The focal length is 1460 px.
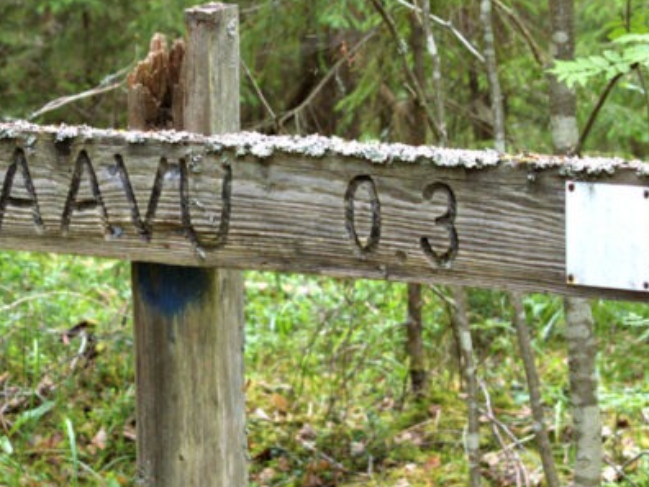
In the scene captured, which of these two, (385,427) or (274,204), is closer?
(274,204)

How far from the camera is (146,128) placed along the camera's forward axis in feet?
8.06

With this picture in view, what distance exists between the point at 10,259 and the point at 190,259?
17.5ft

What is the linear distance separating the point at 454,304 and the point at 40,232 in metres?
1.44

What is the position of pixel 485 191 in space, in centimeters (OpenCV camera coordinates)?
(23, -8, 217)

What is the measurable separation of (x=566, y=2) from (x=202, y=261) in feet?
4.73

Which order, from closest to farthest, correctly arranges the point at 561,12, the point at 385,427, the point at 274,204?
the point at 274,204 < the point at 561,12 < the point at 385,427

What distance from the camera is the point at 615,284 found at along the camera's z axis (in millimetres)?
2119

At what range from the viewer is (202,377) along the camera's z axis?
2.42 meters

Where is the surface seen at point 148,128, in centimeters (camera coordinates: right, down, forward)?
(-30, -19, 246)

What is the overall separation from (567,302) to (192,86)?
4.03 ft

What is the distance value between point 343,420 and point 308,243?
3.76 m

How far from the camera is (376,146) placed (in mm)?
2195

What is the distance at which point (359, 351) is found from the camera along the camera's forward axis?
6.34 metres

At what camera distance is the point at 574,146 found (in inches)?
130

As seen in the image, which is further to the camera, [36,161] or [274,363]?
[274,363]

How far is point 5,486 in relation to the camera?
16.5 ft

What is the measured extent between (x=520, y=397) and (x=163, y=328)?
3812mm

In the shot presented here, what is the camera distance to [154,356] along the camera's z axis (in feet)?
7.92

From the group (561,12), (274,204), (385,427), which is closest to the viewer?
(274,204)

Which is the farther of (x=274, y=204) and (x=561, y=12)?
(x=561, y=12)

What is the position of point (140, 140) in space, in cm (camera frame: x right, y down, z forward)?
(-29, -16, 226)

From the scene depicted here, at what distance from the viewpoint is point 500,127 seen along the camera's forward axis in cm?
327
